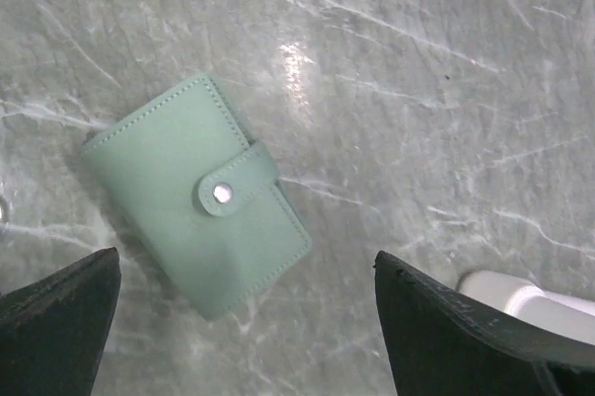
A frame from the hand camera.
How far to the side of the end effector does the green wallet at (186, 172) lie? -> left by 0.030 metres
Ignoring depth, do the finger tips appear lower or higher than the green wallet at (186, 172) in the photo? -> lower
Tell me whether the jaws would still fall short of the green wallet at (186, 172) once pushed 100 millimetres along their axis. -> no
